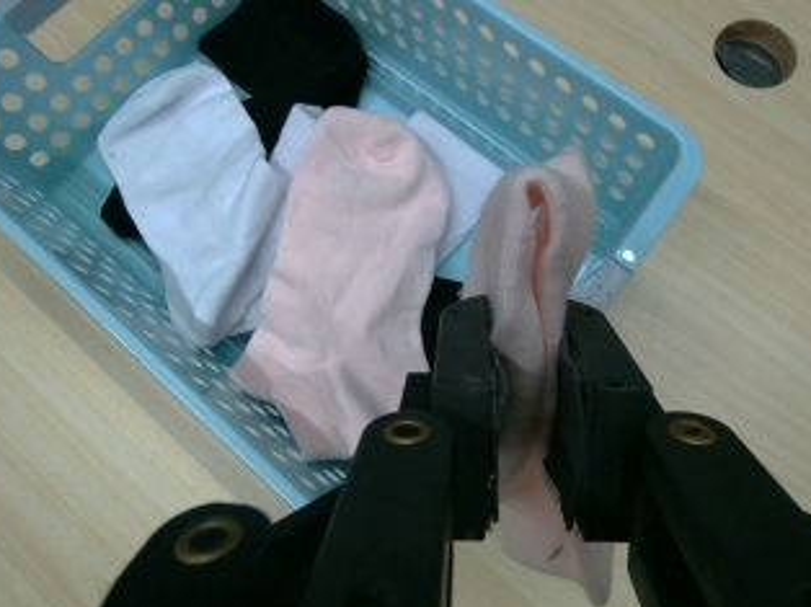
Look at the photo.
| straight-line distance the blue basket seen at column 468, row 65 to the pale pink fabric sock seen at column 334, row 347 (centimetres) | 16 |
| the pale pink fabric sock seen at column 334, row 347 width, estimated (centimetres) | 7 |
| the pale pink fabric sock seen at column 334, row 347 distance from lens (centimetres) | 26 |
